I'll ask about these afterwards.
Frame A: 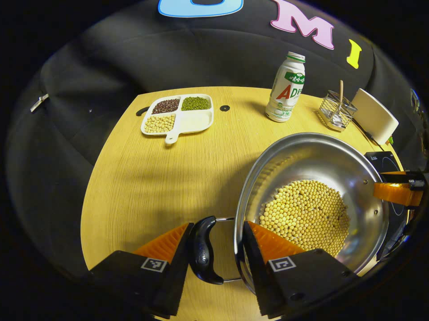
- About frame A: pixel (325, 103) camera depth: 31.1 centimeters.
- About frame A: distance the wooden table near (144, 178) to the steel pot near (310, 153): 27.4 centimeters.
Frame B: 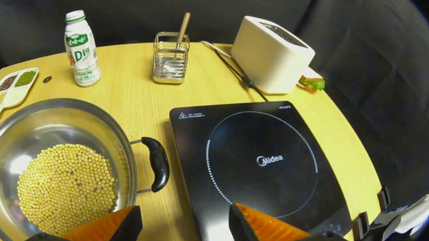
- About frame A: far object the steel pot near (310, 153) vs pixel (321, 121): Pixel (321, 121).
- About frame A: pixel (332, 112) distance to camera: 28.2 centimeters.
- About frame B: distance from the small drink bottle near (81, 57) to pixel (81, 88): 9.4 centimeters.
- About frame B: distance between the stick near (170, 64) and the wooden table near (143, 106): 11.7 centimeters.
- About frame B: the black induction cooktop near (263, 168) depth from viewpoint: 23.2 centimeters.
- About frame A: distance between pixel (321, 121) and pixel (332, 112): 5.5 centimeters.
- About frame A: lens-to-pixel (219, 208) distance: 19.0 centimeters.
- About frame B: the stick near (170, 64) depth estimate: 36.6 centimeters.
